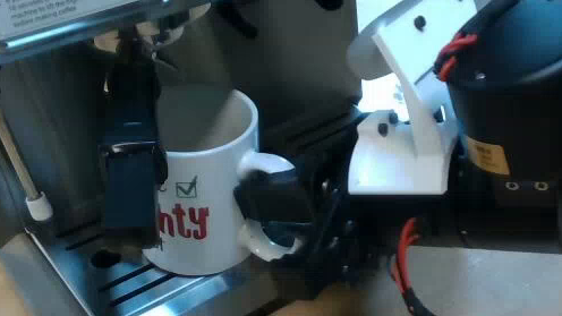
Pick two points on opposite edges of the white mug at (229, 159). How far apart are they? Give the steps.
Real size ≈ 11.4 cm
Edge pixels: (219, 272), (236, 90)
Size in pixels = √((236 − 219)² + (272 − 90)²) = 183 px
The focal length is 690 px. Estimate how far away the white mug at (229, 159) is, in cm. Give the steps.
Distance = focal length × real size ÷ size in pixels = 690 × 11.4 ÷ 183 = 43.0 cm
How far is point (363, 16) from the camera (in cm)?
85.0
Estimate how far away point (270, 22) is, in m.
0.50
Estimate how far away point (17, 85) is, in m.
0.40
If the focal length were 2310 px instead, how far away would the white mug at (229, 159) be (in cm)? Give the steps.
Distance = focal length × real size ÷ size in pixels = 2310 × 11.4 ÷ 183 = 143.9 cm
